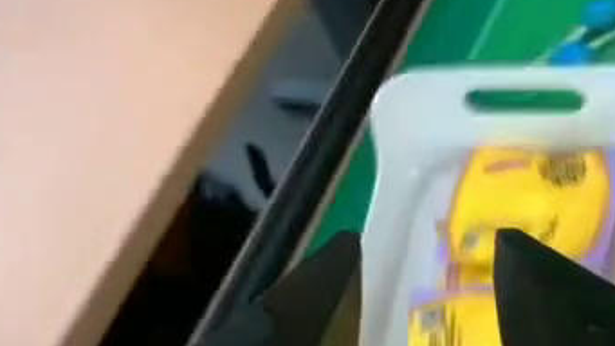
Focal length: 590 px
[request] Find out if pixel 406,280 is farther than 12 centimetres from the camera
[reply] yes
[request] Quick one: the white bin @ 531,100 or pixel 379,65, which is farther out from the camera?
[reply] pixel 379,65
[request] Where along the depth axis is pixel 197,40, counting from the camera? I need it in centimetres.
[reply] about 47.5 centimetres
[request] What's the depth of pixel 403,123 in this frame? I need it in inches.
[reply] about 11.4 inches
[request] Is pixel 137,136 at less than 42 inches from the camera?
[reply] yes
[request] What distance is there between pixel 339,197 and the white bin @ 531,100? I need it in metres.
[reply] about 0.134 metres
